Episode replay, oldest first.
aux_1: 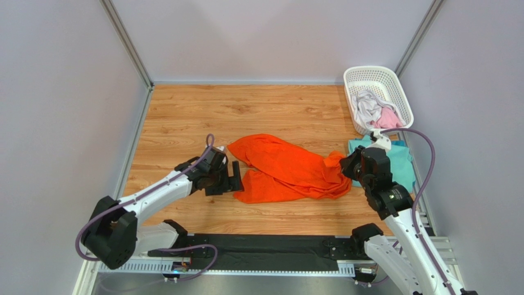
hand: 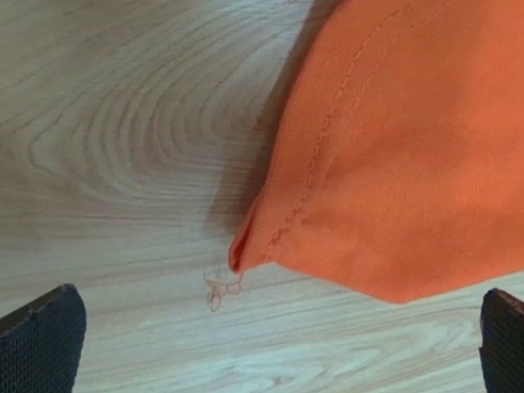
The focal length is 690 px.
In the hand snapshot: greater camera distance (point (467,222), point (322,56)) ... Point (467,222)
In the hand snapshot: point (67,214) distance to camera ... 16.3 centimetres
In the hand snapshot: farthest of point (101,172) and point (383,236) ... Point (383,236)
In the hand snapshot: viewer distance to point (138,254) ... 17.5 centimetres
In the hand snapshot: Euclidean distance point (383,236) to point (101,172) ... 8.0 centimetres
